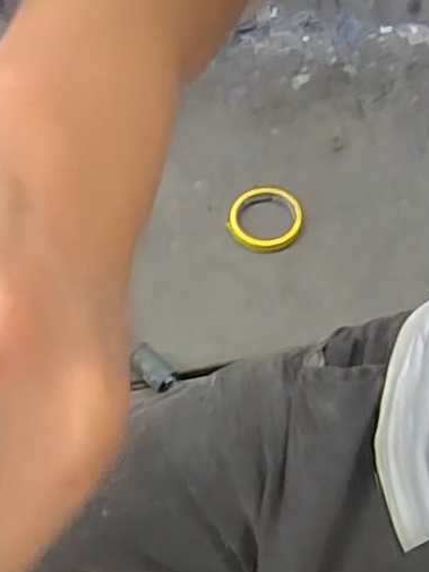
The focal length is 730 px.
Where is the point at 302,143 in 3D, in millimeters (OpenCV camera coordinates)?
(123, -198, 1050)

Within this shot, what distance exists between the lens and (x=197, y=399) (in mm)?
543

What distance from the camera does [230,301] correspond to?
884mm

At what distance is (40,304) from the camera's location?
0.428ft

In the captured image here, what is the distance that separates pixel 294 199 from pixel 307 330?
0.204 metres

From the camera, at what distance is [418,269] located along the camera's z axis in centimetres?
92.4

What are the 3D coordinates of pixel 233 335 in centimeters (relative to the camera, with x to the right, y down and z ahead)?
(2.3, 6.1, 86.7)

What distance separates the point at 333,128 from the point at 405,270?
0.836ft

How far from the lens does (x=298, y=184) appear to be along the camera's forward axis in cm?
101.9

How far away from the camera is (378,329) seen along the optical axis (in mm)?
565

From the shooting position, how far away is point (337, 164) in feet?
3.419

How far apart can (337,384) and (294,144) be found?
60.9 cm

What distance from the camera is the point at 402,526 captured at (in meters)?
0.434

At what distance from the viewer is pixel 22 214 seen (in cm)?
14.7

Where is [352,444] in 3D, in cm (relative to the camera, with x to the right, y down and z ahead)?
(9.0, 10.4, 47.1)
